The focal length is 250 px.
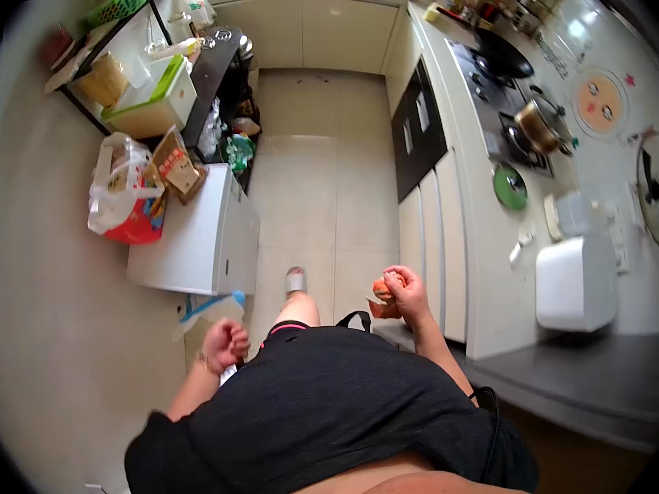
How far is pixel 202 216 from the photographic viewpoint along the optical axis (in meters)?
0.779

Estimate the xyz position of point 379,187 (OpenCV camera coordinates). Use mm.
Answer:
(295, -350, 1453)

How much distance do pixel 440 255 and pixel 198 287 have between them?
858mm

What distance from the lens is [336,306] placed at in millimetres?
1357

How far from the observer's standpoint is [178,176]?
27.31 inches

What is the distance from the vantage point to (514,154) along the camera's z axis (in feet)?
2.246

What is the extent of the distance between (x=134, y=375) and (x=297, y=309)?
122.8cm

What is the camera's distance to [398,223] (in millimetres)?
1363

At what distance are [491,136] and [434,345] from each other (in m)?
0.738

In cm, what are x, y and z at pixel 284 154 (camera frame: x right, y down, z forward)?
(-28.8, -59.2, 153.1)

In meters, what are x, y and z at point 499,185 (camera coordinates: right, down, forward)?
(0.532, -0.190, 0.647)

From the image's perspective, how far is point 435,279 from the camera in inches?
35.07

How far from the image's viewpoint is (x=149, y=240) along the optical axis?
2.289 feet

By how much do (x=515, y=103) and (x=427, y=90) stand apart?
0.414m

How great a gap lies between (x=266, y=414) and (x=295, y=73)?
7.282ft

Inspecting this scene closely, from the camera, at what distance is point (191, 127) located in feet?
2.344

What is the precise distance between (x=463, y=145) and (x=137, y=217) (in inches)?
40.28

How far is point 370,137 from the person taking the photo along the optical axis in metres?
1.558
